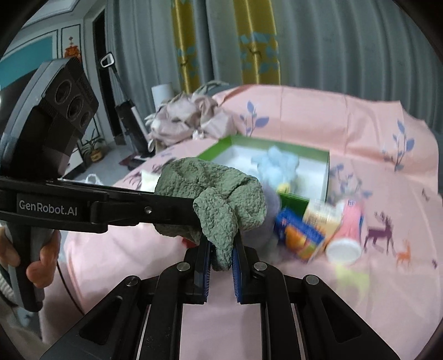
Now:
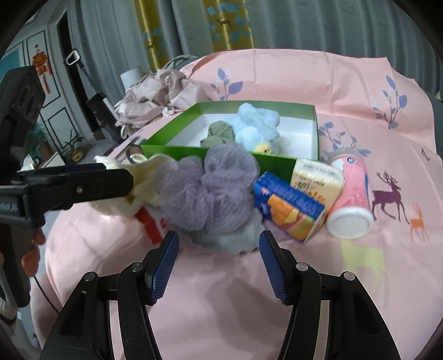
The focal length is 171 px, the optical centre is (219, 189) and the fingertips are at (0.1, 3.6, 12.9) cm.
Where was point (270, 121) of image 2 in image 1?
[292, 164]
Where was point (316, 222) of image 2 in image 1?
[317, 249]
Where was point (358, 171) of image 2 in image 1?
[355, 212]
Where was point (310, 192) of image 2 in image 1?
[316, 225]
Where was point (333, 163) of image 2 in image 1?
[336, 204]
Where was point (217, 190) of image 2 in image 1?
[247, 217]
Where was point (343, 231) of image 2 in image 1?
[337, 257]
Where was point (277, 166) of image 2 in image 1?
[293, 204]
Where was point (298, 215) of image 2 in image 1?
[305, 242]
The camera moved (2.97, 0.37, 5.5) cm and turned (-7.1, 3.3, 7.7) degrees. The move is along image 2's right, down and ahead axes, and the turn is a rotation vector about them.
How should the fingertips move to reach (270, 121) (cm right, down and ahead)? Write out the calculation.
Same point in image 1: (292, 164)
Lens distortion: too large to triangulate
Estimated depth ≈ 23.8 cm
Right of the camera ≈ 7.8 cm
Down from the camera ≈ -10.3 cm
From the fingertips = (right, down, depth) − fingertips = (7.8, -10.3, 23.8) − (0.1, 3.6, 12.9) = (7.7, -13.9, 10.9) cm
Would closing now pinch that exact spot? no
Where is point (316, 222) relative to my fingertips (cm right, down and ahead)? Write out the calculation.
Same point in image 1: (317, 249)
Lens distortion: too large to triangulate
Estimated depth ≈ 13.5 cm
Right of the camera ≈ 8.7 cm
Down from the camera ≈ 3.0 cm
From the fingertips = (right, down, depth) − fingertips = (8.7, 3.0, 13.5) − (0.1, 3.6, 12.9) = (8.6, -0.6, 0.6) cm
Would closing now pinch that exact spot? no
